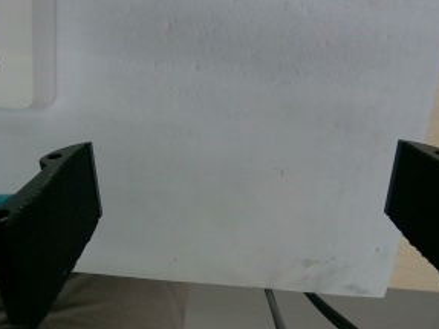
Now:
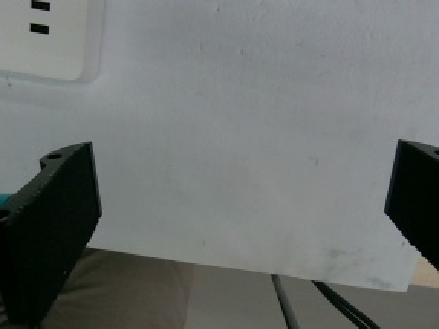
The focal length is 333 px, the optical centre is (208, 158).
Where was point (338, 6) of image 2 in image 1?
[291, 15]
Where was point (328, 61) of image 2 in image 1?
[285, 71]
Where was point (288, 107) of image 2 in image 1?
[248, 120]
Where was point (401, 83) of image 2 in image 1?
[362, 88]
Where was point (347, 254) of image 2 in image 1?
[321, 263]
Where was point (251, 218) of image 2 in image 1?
[221, 232]
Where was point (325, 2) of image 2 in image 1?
[277, 11]
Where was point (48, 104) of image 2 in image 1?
[8, 132]
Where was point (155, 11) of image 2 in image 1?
[106, 32]
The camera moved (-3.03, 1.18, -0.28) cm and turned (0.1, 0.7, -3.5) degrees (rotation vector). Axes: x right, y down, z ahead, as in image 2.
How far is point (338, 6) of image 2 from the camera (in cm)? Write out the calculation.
In image 1: (291, 15)
Lens distortion: small
With the camera's turn undone = (291, 15) rotated by (-0.1, -0.7, 3.5) degrees = (295, 21)
Shift in x = 295 - 338 = -43 px
Pixels from centre = 295 - 208 = 87 px
Depth = (focal length * move right - pixels from centre * move ahead) / shift = (333 * (-3.03) - 87 * (-0.28)) / (-43) = (-1008.99 - (-24.36)) / (-43) = -984.63 / (-43) = 22.9 cm
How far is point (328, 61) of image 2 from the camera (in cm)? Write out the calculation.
In image 1: (285, 71)
Lens distortion: small
With the camera's turn undone = (285, 71) rotated by (-0.1, -0.7, 3.5) degrees = (286, 77)
Shift in x = 286 - 328 = -42 px
Pixels from centre = 286 - 208 = 78 px
Depth = (focal length * move right - pixels from centre * move ahead) / shift = (333 * (-3.03) - 78 * (-0.28)) / (-42) = (-1008.99 - (-21.84)) / (-42) = -987.15 / (-42) = 23.5 cm
